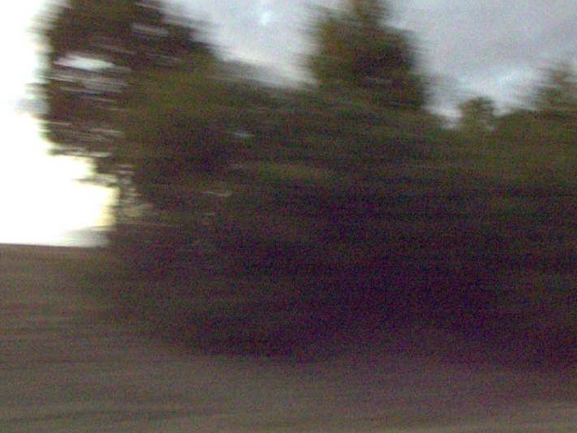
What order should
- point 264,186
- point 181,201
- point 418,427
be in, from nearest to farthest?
point 418,427 < point 264,186 < point 181,201

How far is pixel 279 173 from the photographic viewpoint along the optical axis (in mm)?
9708

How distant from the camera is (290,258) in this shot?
10.5 m

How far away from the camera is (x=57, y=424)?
7345 mm

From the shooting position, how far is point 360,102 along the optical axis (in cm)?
1163

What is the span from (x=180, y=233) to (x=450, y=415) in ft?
13.4

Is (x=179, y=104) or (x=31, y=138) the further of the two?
(x=31, y=138)

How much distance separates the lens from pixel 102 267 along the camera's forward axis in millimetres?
10579

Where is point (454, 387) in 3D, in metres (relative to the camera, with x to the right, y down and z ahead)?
(2.15, 2.13, 10.34)

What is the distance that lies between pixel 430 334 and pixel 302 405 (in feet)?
9.75

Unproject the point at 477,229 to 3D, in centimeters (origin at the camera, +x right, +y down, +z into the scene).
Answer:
(257, 18, 1105)

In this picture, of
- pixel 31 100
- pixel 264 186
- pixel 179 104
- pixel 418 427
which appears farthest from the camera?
pixel 31 100

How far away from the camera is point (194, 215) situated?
31.4 ft

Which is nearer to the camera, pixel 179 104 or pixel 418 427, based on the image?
pixel 418 427

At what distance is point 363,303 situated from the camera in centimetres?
1259

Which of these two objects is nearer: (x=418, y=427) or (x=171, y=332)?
(x=418, y=427)

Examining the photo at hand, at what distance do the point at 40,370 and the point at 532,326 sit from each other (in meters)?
6.67

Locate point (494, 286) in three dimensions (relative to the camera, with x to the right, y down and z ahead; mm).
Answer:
(2899, 951, 11406)

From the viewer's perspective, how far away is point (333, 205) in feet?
33.9

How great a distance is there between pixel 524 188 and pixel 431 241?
167 cm

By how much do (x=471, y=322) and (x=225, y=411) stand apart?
560 centimetres

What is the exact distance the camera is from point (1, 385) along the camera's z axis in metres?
7.88

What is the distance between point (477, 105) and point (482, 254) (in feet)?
8.40
